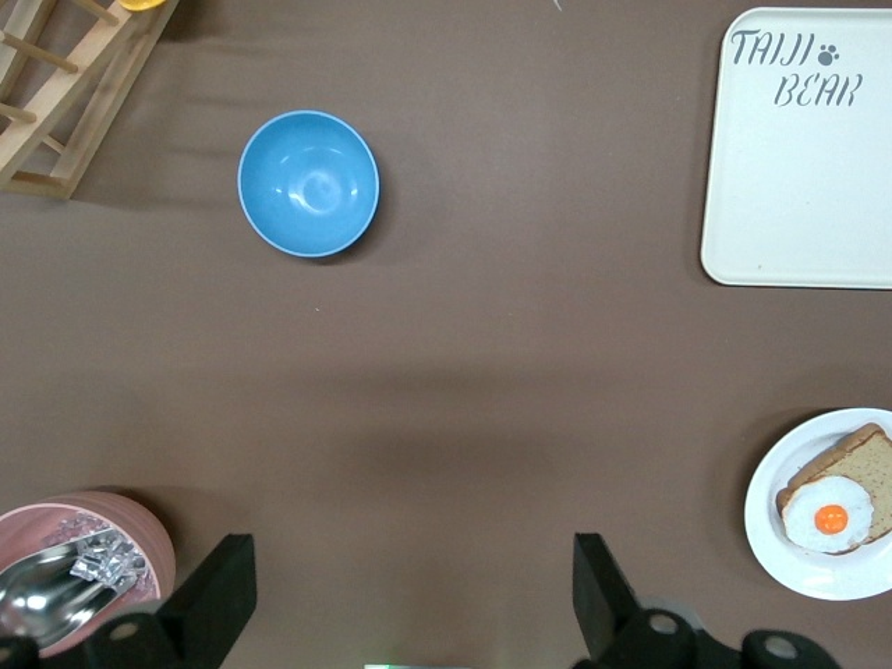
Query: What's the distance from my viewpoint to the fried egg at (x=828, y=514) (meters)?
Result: 0.573
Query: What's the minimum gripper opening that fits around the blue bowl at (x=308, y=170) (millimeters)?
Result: 132
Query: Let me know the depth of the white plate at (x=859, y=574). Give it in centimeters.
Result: 58.8
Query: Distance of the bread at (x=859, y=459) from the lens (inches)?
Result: 22.0
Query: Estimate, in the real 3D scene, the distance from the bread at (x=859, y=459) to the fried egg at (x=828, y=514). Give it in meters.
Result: 0.068
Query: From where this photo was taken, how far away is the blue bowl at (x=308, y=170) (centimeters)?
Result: 54.3
